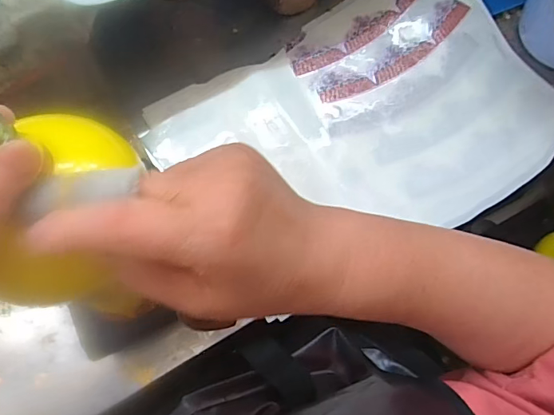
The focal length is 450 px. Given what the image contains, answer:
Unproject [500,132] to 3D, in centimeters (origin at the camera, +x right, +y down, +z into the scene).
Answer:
(24.5, -8.3, 50.8)

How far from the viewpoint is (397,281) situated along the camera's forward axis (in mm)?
251

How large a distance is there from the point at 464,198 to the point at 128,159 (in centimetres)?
35.4

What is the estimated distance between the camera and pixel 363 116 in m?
0.50

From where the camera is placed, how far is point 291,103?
0.50 meters

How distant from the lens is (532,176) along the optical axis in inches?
19.37

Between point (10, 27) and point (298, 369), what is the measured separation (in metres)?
0.36

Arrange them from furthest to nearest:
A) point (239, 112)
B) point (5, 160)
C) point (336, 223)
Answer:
point (239, 112) → point (336, 223) → point (5, 160)

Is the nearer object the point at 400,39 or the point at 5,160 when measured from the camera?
the point at 5,160

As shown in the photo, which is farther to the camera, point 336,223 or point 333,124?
point 333,124

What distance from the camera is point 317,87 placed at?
0.51 m

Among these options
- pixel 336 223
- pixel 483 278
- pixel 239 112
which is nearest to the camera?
pixel 336 223

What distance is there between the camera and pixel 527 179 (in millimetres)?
490

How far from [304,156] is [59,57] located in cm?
24.7

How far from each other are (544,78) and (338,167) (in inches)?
10.71

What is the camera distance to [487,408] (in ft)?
0.87

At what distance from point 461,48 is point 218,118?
288 millimetres

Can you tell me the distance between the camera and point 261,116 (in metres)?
0.49

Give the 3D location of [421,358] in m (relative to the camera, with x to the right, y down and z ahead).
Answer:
(0.151, 0.158, 0.488)

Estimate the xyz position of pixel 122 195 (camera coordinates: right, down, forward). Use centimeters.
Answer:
(-6.3, -0.5, 18.1)

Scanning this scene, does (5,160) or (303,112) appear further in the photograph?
(303,112)

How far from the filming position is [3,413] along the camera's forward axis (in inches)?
15.43

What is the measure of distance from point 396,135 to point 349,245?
0.29m
